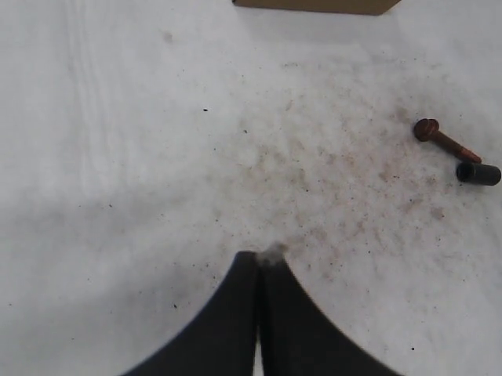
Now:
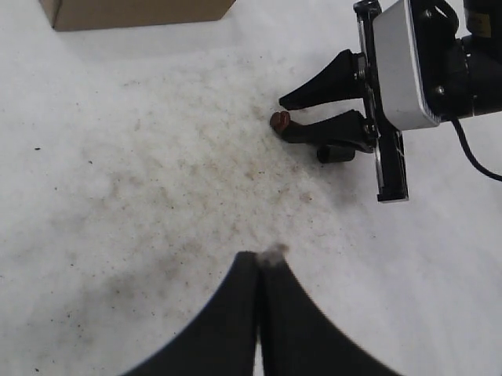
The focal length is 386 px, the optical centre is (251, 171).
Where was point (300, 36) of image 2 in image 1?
[458, 43]
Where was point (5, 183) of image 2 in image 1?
[176, 135]
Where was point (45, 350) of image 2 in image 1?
[184, 290]
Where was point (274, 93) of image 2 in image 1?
[423, 98]
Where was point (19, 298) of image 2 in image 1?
[171, 238]
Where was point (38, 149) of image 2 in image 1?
[205, 110]
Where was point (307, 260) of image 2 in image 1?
[428, 278]
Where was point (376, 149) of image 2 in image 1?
out of view
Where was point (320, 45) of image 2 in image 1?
[478, 57]
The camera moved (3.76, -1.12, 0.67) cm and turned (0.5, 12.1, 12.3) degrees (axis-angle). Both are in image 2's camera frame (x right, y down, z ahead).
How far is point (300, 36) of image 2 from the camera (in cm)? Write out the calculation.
Same point in image 1: (458, 43)
Lens distortion: small
Corrected for the turn = (458, 43) rotated by (-0.5, -12.1, -12.3) degrees = (334, 27)
Parallax in x = 334 - 300 = 34 px
Pixels from centre = 334 - 251 = 83 px
Depth = (focal length * move right - pixels from centre * move ahead) / parallax = (386 * 3.76 - 83 * 0.67) / 34 = (1451.36 - 55.61) / 34 = 1395.75 / 34 = 41.1 cm
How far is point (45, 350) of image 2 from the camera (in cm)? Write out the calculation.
Same point in image 1: (184, 290)
Lens distortion: small
Corrected for the turn = (184, 290) rotated by (-0.5, -12.1, -12.3) degrees = (126, 322)
Parallax in x = 126 - 45 = 81 px
Pixels from centre = 126 - 251 = -125 px
Depth = (focal length * move right - pixels from centre * move ahead) / parallax = (386 * 3.76 - (-125) * 0.67) / 81 = (1451.36 - (-83.75)) / 81 = 1535.11 / 81 = 19.0 cm
